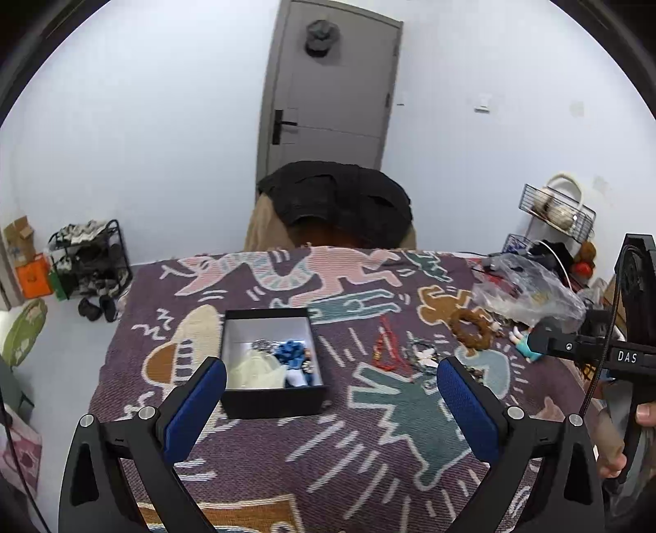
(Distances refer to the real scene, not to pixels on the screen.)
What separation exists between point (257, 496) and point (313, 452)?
7.5 centimetres

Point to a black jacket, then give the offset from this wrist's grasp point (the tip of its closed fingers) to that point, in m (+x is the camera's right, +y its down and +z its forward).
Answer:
(336, 201), offset (0.020, -0.281, 0.583)

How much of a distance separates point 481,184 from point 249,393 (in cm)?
119.4

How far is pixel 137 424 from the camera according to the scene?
5.4cm

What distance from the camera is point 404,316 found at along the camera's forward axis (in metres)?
0.414

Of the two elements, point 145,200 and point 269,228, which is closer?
point 269,228

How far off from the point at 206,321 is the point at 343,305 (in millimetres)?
222

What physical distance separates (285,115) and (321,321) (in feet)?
4.855

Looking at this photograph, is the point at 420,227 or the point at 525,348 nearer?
the point at 525,348

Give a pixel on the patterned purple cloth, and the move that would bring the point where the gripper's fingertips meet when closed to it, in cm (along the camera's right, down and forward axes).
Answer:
(286, 442), offset (-4.4, 12.5, 8.8)

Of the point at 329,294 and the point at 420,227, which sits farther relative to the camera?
the point at 420,227

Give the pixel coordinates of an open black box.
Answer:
(270, 361)

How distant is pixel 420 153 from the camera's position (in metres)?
1.289

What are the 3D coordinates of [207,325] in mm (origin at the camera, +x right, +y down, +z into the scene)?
(-180, 59, 337)

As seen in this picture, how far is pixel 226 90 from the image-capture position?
108.8 cm

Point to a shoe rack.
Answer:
[90, 262]

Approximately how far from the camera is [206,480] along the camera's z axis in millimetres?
164

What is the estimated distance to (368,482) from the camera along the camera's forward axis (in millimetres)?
189

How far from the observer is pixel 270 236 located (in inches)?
25.82

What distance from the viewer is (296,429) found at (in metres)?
0.233

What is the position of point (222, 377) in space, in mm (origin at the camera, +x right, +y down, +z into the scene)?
(-49, 42, 102)
